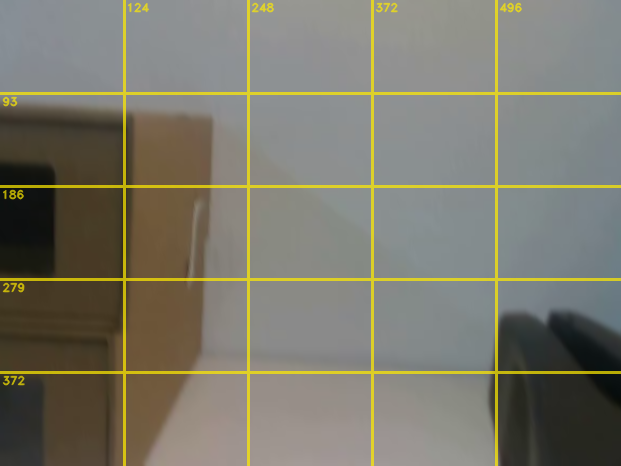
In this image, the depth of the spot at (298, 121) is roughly 0.649 m.
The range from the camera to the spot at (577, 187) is 0.654 m.
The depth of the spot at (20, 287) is 0.392 m.
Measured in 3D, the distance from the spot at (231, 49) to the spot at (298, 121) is 0.096 m.
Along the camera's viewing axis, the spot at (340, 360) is 0.696 m out.
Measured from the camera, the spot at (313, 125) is 0.649 m away.
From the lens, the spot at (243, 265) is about 0.678 m away.
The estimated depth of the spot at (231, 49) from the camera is 0.639 m.
